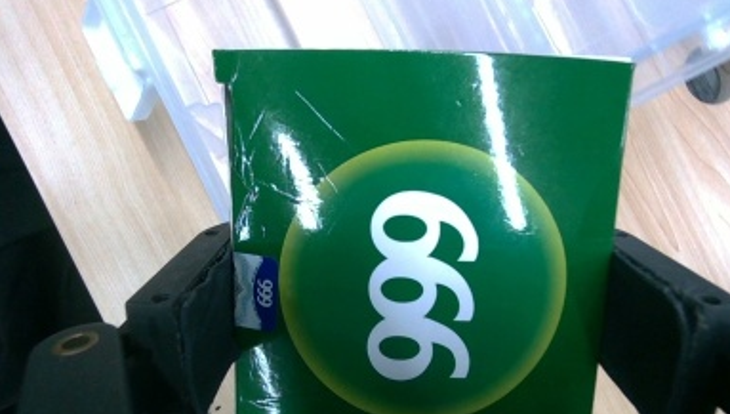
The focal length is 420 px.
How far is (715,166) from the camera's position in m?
0.334

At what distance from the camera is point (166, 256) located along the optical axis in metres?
0.300

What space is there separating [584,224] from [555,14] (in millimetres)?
322

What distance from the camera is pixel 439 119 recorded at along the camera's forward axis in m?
0.075

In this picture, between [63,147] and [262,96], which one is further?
[63,147]

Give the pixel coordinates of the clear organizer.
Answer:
(500, 23)

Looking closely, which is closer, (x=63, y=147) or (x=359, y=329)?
(x=359, y=329)

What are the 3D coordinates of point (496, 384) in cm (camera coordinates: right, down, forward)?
(2.6, 3.5, 8.1)

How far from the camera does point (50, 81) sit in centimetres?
30.3

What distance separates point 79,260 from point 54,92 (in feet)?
0.404

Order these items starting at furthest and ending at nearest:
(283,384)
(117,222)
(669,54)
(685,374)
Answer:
(669,54) → (117,222) → (283,384) → (685,374)

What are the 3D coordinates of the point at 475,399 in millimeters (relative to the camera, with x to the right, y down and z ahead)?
(22, 39, 82)

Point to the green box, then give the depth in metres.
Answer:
(425,252), 0.078 metres

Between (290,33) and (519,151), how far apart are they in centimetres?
28.4

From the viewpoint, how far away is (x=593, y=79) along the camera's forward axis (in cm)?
7.3

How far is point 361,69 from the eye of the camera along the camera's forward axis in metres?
0.074

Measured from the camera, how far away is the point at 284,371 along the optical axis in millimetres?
83

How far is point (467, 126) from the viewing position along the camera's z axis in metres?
0.075

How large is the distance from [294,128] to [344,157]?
1.0 cm
